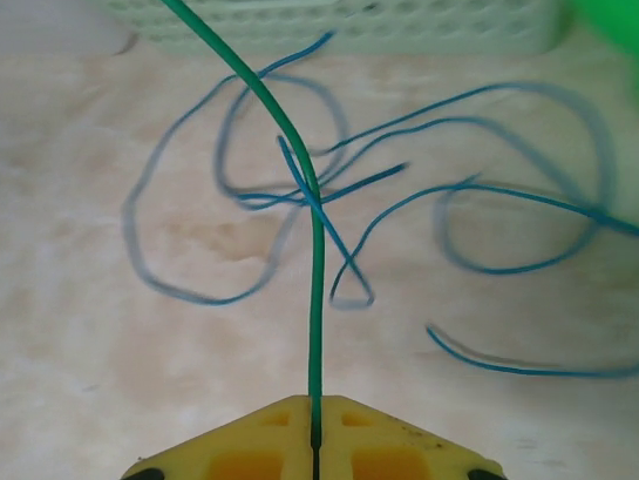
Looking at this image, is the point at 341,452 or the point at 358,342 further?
the point at 358,342

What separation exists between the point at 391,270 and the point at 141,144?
7.37 inches

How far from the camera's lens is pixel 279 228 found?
0.782 ft

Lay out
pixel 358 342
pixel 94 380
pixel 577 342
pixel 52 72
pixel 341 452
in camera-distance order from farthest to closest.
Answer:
pixel 52 72, pixel 94 380, pixel 358 342, pixel 577 342, pixel 341 452

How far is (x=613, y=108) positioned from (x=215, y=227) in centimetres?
19.7

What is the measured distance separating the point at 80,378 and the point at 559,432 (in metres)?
0.246

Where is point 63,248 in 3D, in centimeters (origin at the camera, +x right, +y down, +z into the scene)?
(-16.8, 0.5, 29.9)

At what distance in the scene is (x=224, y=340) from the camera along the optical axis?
0.764 ft

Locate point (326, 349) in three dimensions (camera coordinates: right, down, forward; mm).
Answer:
(3, 50, 211)

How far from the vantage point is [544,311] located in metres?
0.180

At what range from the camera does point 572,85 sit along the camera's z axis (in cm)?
20.0

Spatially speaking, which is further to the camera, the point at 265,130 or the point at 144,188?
the point at 144,188

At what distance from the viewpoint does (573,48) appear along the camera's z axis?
0.204 m

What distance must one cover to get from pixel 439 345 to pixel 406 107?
4.56 inches

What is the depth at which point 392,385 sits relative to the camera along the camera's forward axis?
0.640ft

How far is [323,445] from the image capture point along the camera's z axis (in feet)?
0.235

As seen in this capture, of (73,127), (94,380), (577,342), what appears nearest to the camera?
(577,342)

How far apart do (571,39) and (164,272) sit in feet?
0.767

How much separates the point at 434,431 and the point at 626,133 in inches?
5.64

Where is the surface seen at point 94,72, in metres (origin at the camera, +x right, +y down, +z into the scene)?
(-0.166, -0.124, 0.338)

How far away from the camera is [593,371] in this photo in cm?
16.9

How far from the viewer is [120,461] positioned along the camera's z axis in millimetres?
237

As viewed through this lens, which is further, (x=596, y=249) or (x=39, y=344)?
(x=39, y=344)
